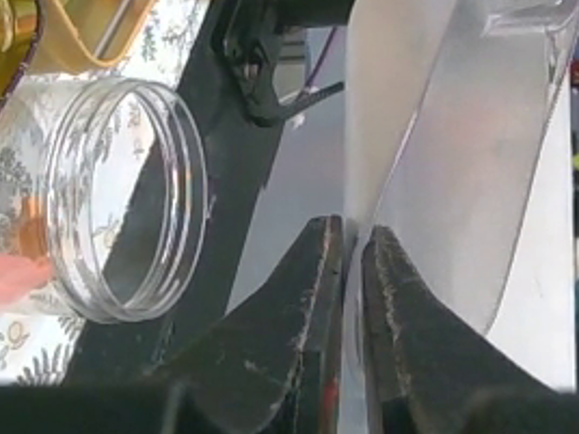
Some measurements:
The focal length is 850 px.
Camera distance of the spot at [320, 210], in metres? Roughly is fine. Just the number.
0.69
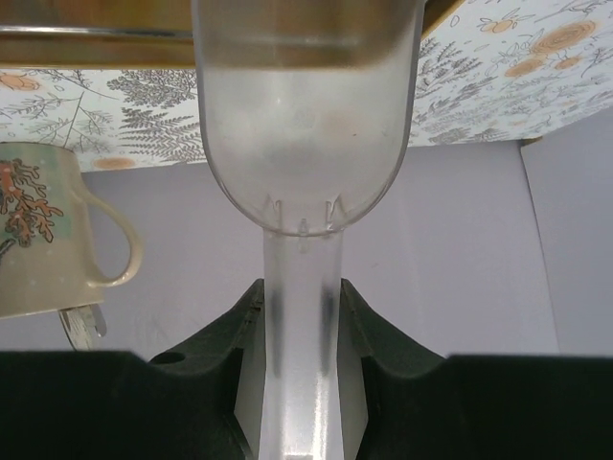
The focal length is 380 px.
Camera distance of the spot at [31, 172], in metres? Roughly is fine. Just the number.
0.30
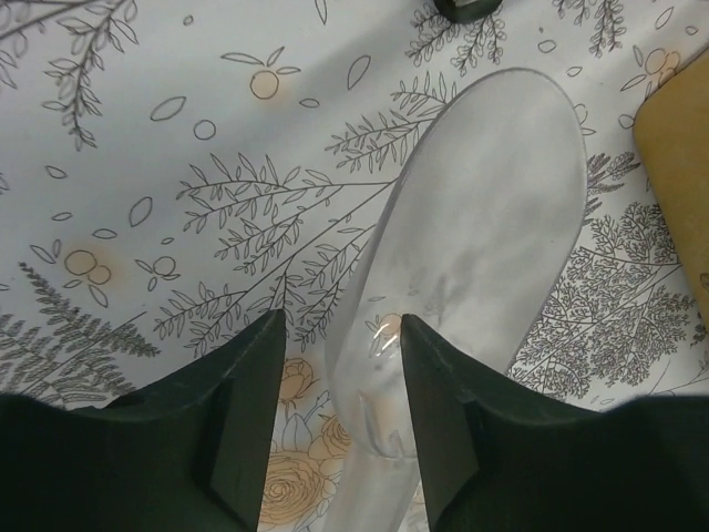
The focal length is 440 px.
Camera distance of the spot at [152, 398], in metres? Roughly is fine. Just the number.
0.08
